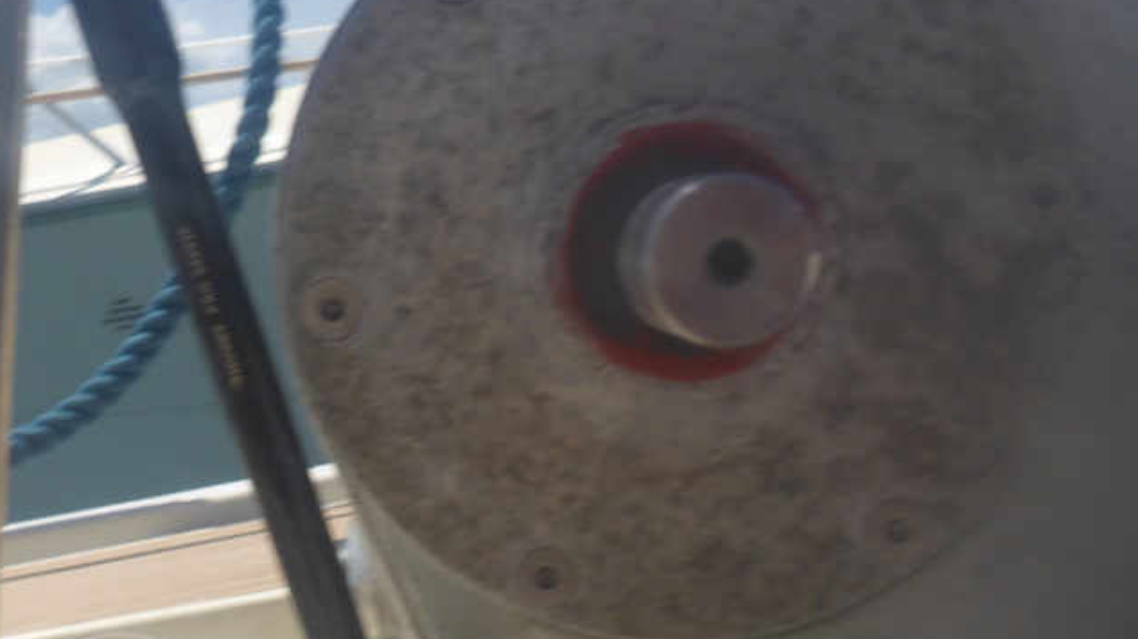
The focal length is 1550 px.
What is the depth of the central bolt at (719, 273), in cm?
26.8
